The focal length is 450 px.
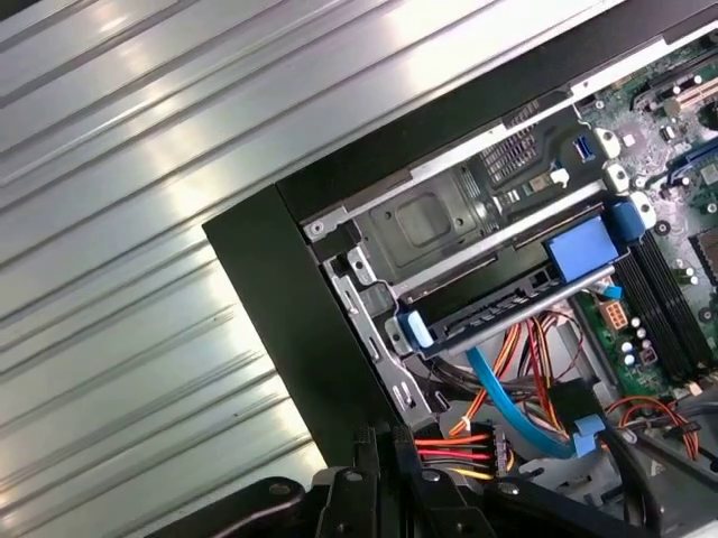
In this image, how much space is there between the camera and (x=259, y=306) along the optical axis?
0.18 metres

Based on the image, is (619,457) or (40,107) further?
(40,107)

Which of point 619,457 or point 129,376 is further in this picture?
point 129,376

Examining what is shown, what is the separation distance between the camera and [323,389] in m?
0.18

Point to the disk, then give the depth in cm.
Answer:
(505, 300), 20.1 cm

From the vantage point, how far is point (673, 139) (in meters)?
0.33

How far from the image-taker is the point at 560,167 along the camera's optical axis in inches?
9.17

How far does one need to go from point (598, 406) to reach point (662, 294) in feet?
0.77

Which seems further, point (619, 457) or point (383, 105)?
point (383, 105)

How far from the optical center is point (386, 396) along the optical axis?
187mm

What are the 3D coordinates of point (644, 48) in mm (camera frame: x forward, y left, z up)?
(185, -121, 96)

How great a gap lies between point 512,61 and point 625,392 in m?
0.28

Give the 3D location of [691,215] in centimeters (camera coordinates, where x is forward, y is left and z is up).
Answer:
(33.4, -25.3, 4.5)

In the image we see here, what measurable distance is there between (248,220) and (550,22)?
12.48 inches

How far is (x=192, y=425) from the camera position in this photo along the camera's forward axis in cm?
36.0

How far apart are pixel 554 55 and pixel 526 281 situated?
96 millimetres

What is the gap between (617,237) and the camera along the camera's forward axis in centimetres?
19.9

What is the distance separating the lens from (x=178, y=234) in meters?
0.36
